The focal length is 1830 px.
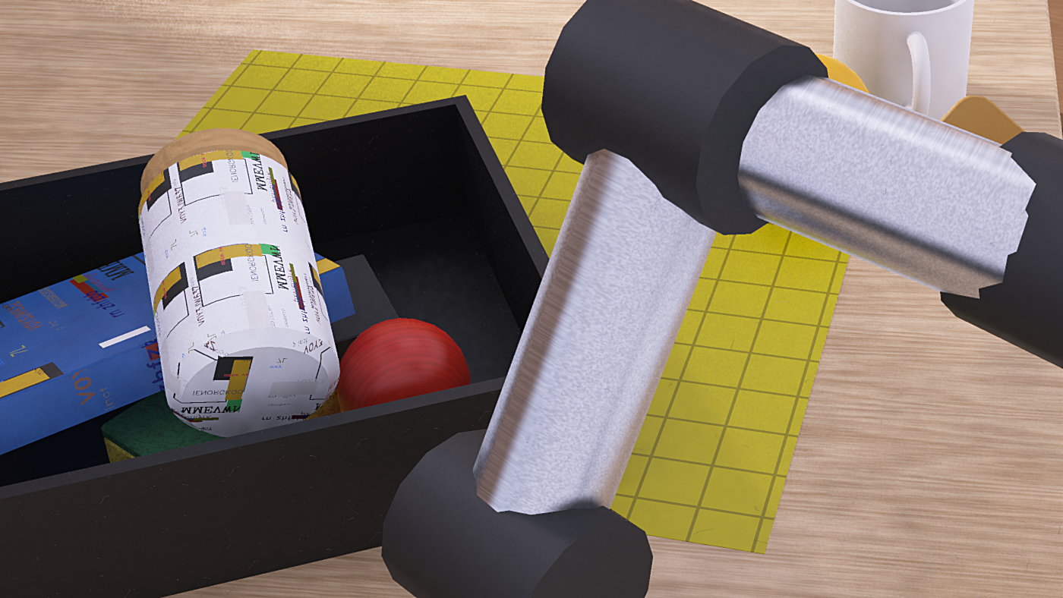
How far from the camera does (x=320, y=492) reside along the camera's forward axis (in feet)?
2.642

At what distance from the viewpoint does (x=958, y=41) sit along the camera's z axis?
3.500 feet

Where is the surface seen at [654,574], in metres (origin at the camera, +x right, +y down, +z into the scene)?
(0.054, 0.122, 0.807)

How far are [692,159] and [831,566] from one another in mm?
279

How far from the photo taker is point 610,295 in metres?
0.624

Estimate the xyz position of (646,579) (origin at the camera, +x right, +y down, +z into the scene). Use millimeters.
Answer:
(42, 103, 672)

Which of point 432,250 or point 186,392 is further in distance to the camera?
point 432,250

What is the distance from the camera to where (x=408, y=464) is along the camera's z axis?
0.810m

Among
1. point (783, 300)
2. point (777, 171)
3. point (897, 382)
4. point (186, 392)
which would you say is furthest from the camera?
point (783, 300)

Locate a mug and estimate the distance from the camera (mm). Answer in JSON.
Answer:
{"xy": [907, 49], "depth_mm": 1058}

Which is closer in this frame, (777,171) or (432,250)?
(777,171)

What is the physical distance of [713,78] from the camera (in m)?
0.591

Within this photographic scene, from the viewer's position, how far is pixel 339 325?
93.3cm

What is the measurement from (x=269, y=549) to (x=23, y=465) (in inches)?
6.06

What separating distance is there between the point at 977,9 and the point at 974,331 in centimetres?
35.9

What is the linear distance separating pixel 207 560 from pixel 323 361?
0.102 m

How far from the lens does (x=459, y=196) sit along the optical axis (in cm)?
104.1

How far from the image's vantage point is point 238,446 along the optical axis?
77.9cm
